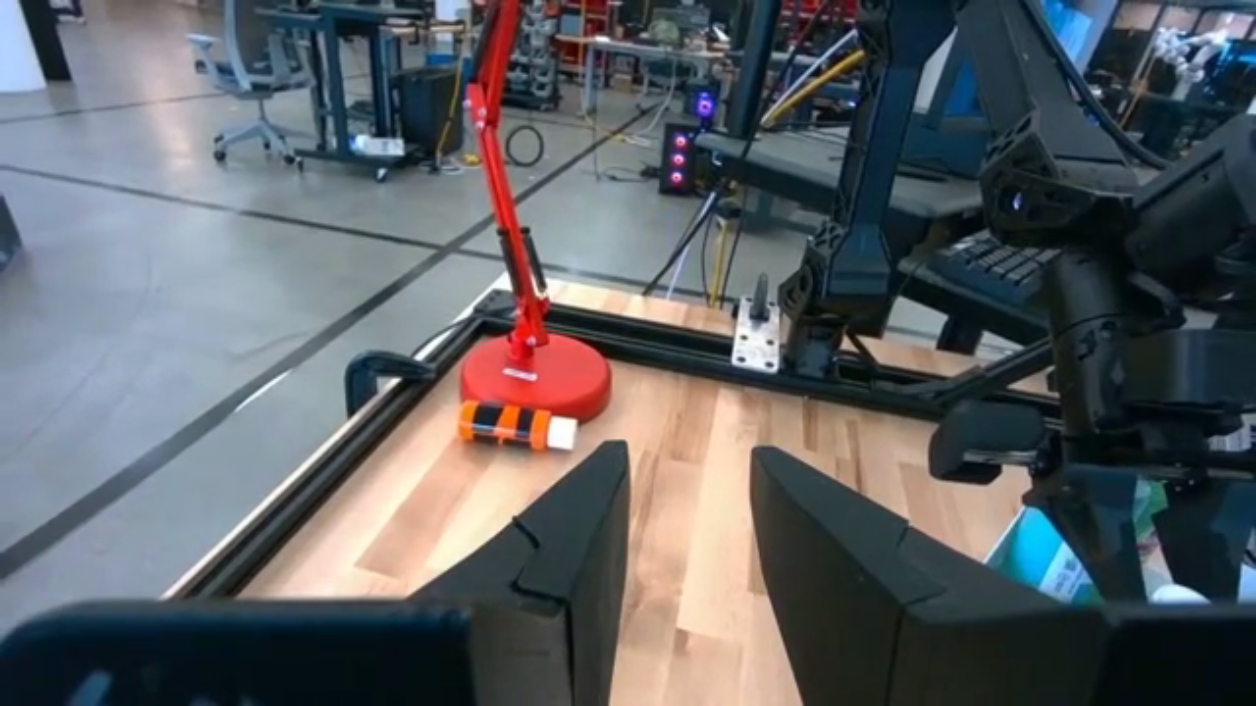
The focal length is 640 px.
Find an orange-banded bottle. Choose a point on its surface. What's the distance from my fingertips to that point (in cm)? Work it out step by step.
Where the fingertips would meet: pixel (692, 470), depth ~ 11.0 cm
Orange-banded bottle: pixel (507, 424), depth ~ 53.9 cm
Ahead = object depth - fingertip depth = 53.9 - 11.0 = 42.9 cm
Right of the fingertips ~ -11.7 cm
Down from the fingertips ~ 3.7 cm
Straight-line distance = sqrt(ahead**2 + right**2 + down**2) = sqrt(42.9**2 + (-11.7)**2 + 3.7**2) = 44.6 cm
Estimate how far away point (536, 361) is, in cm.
62.7
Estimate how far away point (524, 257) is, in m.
0.593
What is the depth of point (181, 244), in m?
2.759
